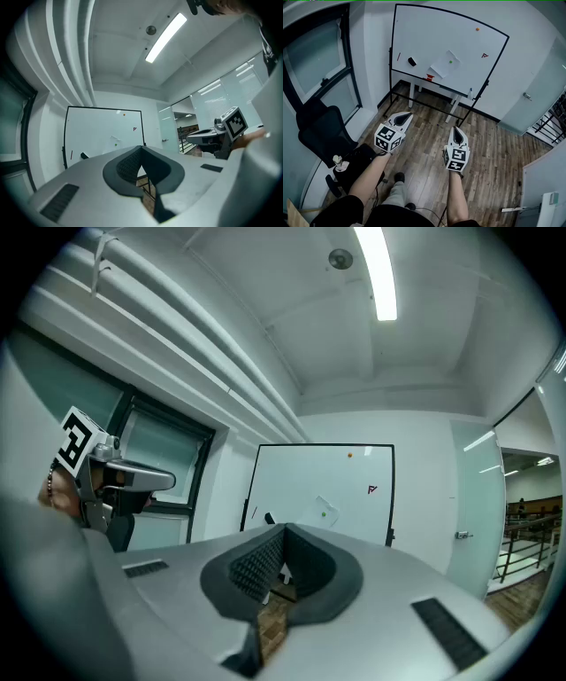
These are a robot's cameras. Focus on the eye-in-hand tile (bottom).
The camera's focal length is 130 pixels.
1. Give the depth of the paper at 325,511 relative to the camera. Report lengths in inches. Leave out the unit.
35.4
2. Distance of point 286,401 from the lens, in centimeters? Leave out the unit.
203.7
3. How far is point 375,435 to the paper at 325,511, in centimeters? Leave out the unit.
131.8
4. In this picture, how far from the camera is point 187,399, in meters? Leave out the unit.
0.855
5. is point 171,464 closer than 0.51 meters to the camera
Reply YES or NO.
NO
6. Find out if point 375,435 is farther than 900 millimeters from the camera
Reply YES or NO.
YES
